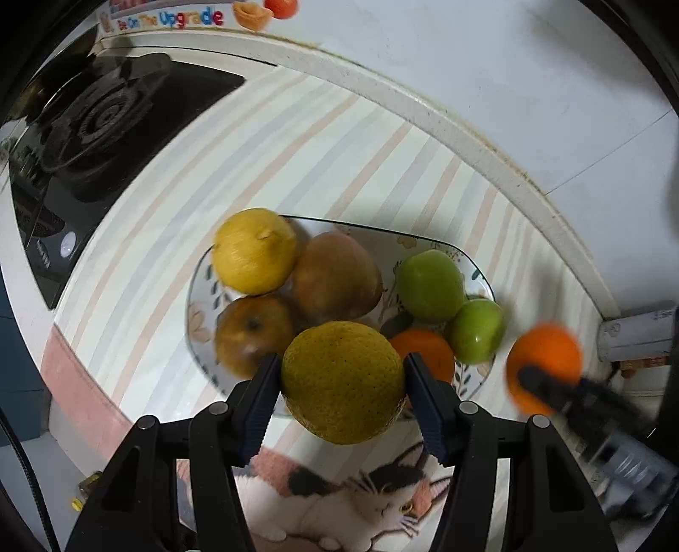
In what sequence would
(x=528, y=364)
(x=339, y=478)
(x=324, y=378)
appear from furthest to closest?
(x=339, y=478), (x=528, y=364), (x=324, y=378)

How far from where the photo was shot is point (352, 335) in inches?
4.28

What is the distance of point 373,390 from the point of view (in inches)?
3.78

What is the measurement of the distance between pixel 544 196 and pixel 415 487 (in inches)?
15.60

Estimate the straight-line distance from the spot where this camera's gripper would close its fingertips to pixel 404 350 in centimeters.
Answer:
6.8

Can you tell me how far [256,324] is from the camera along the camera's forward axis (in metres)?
0.145

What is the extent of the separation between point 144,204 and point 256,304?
197mm

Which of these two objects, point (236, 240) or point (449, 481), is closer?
point (236, 240)

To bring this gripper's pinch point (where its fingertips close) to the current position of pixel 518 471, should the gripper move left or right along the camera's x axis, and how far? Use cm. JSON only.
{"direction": "right", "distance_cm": 5.6}

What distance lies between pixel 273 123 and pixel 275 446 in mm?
341

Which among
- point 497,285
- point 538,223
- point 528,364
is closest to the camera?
point 528,364

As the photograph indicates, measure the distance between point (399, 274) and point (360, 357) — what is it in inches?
4.75

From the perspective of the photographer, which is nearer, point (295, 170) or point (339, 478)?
point (339, 478)

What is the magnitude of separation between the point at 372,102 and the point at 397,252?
9.07 inches

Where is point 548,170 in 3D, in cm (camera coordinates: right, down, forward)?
(26.4, -15.0, 22.7)

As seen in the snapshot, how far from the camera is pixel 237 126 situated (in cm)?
24.7

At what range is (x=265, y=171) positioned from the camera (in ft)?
0.792

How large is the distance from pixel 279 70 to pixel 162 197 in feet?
0.833

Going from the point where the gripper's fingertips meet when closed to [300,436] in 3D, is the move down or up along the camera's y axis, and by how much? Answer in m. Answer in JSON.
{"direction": "down", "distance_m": 0.094}

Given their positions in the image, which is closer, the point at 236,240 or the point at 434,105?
the point at 236,240

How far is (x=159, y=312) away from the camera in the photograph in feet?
0.646

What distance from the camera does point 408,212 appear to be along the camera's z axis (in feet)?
0.857

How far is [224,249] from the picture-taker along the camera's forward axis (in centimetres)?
15.3

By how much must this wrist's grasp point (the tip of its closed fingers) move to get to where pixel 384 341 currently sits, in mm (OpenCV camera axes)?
(19, -12, -19)

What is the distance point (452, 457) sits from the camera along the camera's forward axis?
0.064 metres

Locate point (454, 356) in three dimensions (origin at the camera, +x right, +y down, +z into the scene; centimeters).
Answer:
(8.8, 5.3, 18.6)

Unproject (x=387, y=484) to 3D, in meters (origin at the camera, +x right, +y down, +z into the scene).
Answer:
(0.045, 0.194, 0.202)
